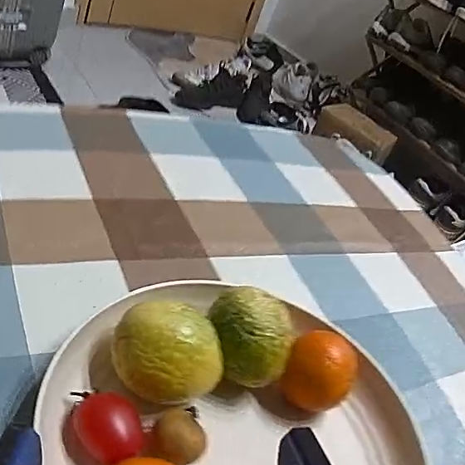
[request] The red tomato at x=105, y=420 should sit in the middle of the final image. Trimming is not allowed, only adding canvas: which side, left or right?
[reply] left
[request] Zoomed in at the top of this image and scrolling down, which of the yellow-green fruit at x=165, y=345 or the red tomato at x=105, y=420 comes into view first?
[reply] the yellow-green fruit
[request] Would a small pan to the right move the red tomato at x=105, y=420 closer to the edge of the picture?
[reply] yes
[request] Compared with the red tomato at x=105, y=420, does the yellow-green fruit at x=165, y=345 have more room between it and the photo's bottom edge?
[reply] yes
